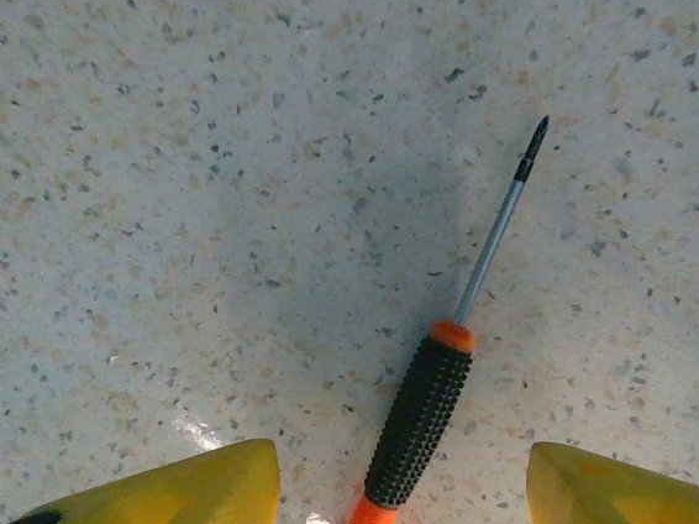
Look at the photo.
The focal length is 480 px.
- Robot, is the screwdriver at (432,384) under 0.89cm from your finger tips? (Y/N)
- N
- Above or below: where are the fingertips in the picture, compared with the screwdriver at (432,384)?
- below
